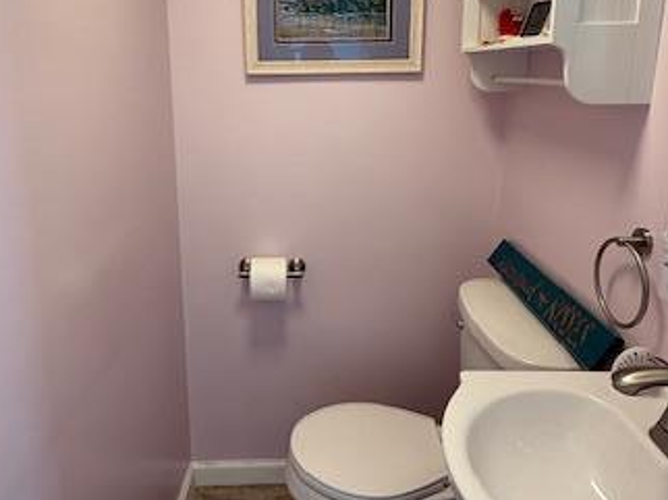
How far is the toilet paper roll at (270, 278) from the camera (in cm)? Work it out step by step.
Edges: (268, 256), (268, 300)
Real size ≈ 14.6 cm
Size in the image = 300 - 256 = 44 px
Focal length ≈ 530 px
Depth = focal length × real size / size in the image = 530 × 14.6 / 44 = 175.9 cm
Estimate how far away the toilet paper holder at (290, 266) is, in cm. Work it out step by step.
Edges: (237, 268), (305, 267)
Real size ≈ 23.0 cm
Size in the image = √((305 - 237)² + (268 - 267)²) = 68 px
Depth = focal length × real size / size in the image = 530 × 23.0 / 68 = 179.3 cm
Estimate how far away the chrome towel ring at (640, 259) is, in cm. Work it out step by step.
Edges: (631, 230), (627, 332)
Real size ≈ 19.1 cm
Size in the image = √((631 - 627)² + (332 - 230)²) = 102 px
Depth = focal length × real size / size in the image = 530 × 19.1 / 102 = 99.2 cm
